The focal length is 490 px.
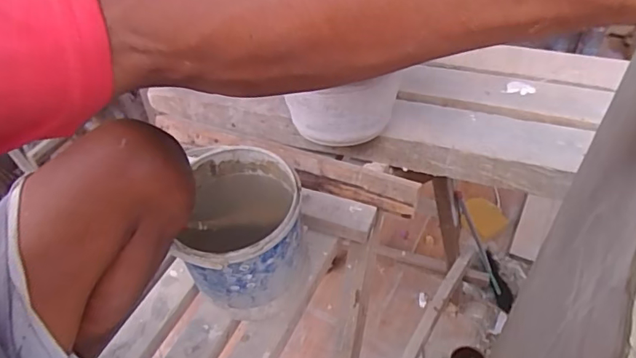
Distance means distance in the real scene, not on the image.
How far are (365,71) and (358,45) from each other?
1.8cm

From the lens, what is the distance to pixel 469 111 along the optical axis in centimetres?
83.1

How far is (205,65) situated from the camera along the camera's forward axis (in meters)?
0.26

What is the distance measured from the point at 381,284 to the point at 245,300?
147.6 centimetres

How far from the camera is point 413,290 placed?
203.6cm

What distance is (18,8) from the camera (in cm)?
24.2

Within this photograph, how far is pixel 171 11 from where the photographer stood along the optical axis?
0.25m

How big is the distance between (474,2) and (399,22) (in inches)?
1.26

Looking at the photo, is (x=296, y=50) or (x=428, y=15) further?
(x=296, y=50)

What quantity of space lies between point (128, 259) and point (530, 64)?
768 mm

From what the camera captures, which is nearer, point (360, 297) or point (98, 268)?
point (98, 268)

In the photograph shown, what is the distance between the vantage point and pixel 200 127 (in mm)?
853

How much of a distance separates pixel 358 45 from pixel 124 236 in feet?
1.06

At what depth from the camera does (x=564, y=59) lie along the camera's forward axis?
0.91 meters

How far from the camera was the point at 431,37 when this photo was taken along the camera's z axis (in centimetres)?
20.5

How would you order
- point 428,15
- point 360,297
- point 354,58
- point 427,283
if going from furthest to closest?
1. point 427,283
2. point 360,297
3. point 354,58
4. point 428,15

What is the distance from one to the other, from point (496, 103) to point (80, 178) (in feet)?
2.18

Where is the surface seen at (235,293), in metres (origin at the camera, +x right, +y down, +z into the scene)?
(-0.109, 0.151, 0.648)

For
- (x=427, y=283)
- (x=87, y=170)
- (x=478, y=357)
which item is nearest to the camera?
(x=87, y=170)

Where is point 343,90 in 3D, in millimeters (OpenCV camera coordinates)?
(36, -124, 687)

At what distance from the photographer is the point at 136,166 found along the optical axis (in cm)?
43.1

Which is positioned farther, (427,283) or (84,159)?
(427,283)

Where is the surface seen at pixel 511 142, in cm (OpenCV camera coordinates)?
(30.0, -5.7, 76.1)
